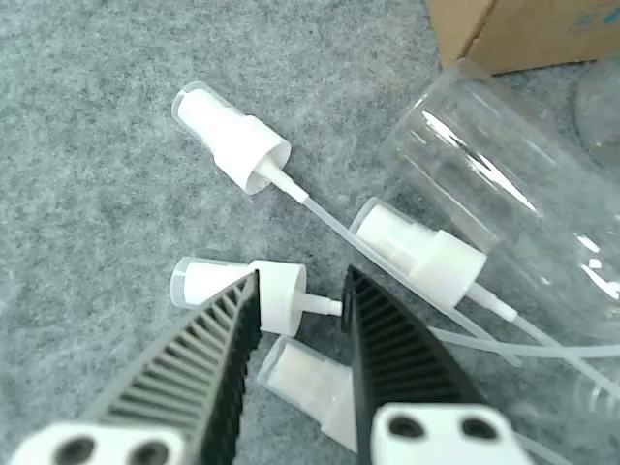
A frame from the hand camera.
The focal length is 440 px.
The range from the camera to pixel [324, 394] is 15 centimeters.
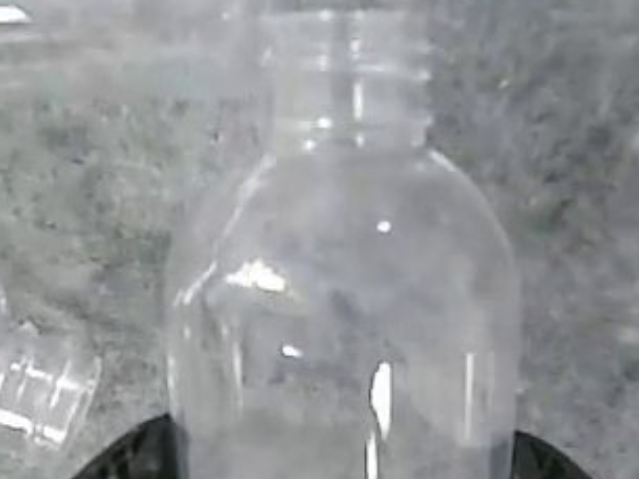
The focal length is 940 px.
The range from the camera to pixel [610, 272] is 16 centimeters.
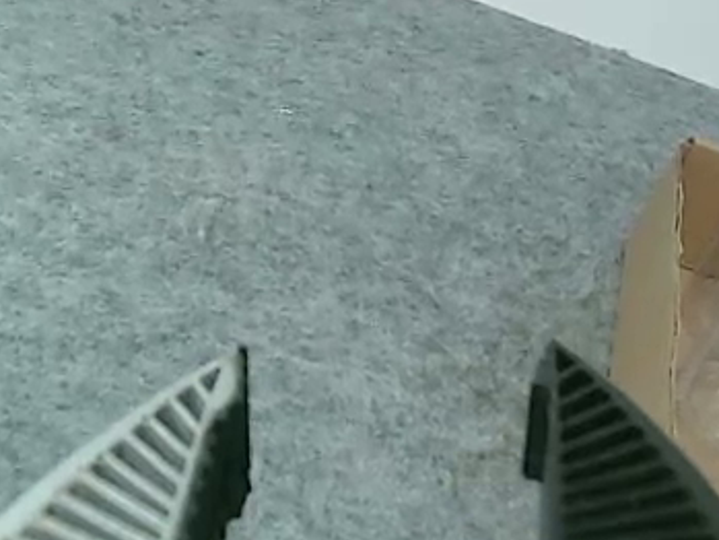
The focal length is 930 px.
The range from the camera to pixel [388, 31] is 47 centimeters.
